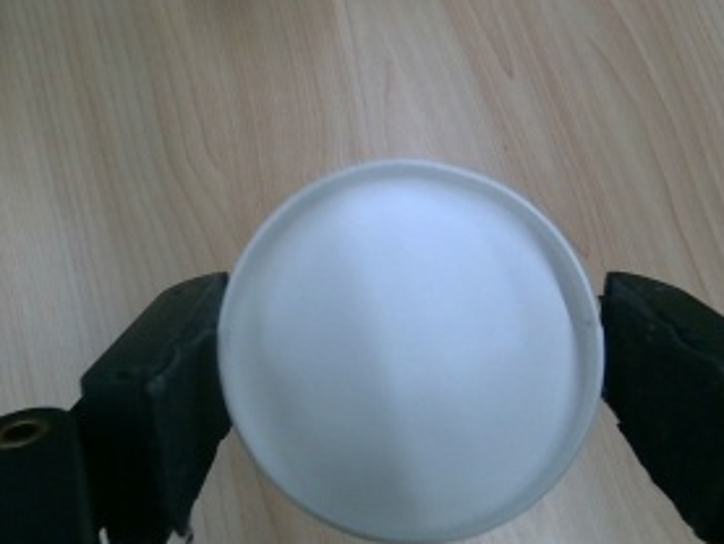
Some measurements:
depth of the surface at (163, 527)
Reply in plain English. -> The surface at (163, 527) appears at a camera distance of 72 mm.
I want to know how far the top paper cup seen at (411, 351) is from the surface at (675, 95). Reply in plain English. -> A straight line from the top paper cup seen at (411, 351) to the surface at (675, 95) would be 273 mm long.
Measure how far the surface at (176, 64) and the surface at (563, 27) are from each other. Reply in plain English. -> The segment joining the surface at (176, 64) and the surface at (563, 27) has a length of 198 mm.
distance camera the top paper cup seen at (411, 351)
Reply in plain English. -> The top paper cup seen at (411, 351) has a depth from the camera of 82 mm.
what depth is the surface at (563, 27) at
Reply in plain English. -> The estimated depth of the surface at (563, 27) from the camera is 293 mm.
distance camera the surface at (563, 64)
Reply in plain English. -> The z-distance from the camera to the surface at (563, 64) is 289 mm.
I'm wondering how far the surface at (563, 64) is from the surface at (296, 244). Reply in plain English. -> The 3D distance between the surface at (296, 244) and the surface at (563, 64) comes to 254 mm.
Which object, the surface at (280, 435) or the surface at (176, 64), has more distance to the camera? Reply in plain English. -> When the surface at (280, 435) and the surface at (176, 64) are compared by camera distance, the farther is the surface at (176, 64).
